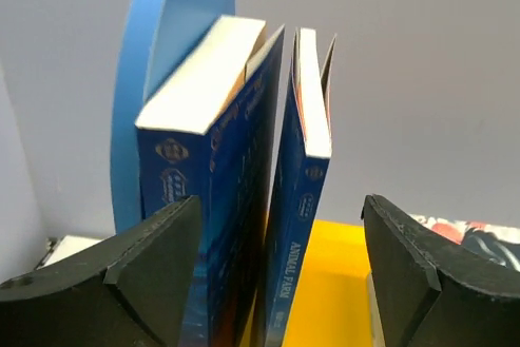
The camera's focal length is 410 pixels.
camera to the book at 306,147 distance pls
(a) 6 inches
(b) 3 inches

a

